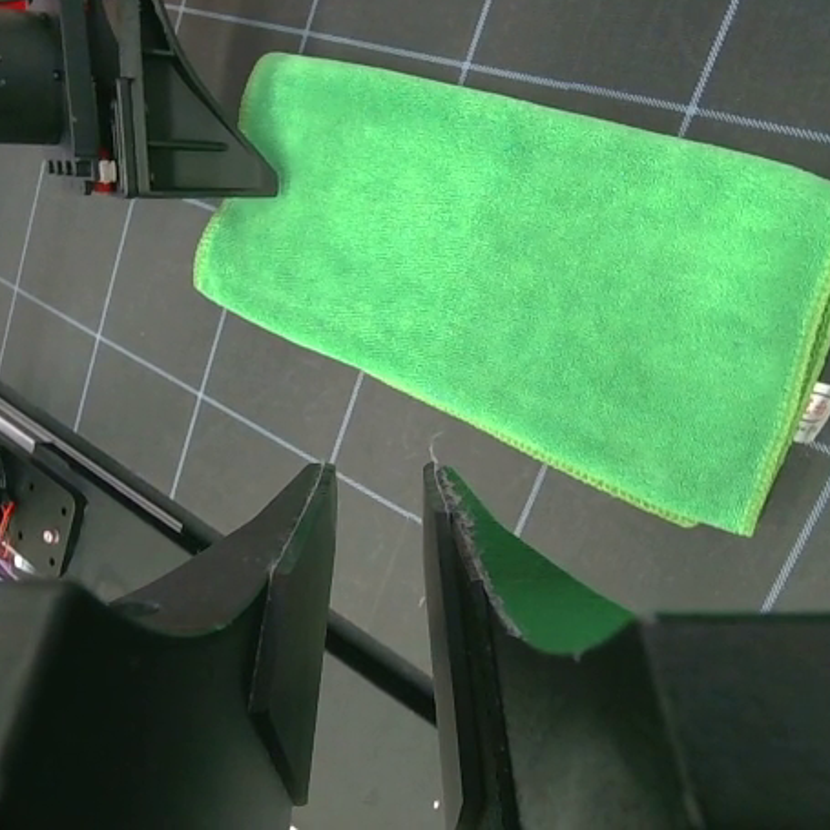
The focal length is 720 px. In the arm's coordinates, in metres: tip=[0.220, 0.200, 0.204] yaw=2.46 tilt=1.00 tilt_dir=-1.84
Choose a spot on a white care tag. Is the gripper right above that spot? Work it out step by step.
White care tag: at (827, 396)
Spot straight below the gripper: (600, 441)
Error right in the picture: about 0.081 m
Error up in the picture: about 0.019 m
Picture right, in the arm's axes = (cos(yaw), sin(yaw)) = (cos(2.46), sin(2.46)) = (-0.777, 0.630)
Picture up, in the arm's axes = (-sin(yaw), cos(yaw)) = (-0.630, -0.777)
Move = error right * picture right + error up * picture up = 0.081 * (-0.777, 0.630) + 0.019 * (-0.630, -0.777) = (-0.075, 0.036) m
New position = tip + move = (0.220, 0.200) + (-0.075, 0.036) = (0.145, 0.236) m
Distance to move = sqrt((-0.075)^2 + 0.036^2) = 0.083 m
Lined up (within 0.02 m)? 0.083 >= 0.02, so no
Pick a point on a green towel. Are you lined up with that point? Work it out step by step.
Green towel: at (615, 296)
Spot straight below the gripper: (600, 441)
Error right in the picture: about 0.006 m
Error up in the picture: about 0.060 m
Picture right, in the arm's axes = (cos(yaw), sin(yaw)) = (cos(2.46), sin(2.46)) = (-0.777, 0.630)
Picture up, in the arm's axes = (-sin(yaw), cos(yaw)) = (-0.630, -0.777)
Move = error right * picture right + error up * picture up = 0.006 * (-0.777, 0.630) + 0.060 * (-0.630, -0.777) = (-0.042, -0.043) m
New position = tip + move = (0.220, 0.200) + (-0.042, -0.043) = (0.178, 0.157) m
Distance to move = sqrt((-0.042)^2 + (-0.043)^2) = 0.060 m
Lined up (within 0.02 m)? 0.060 >= 0.02, so no
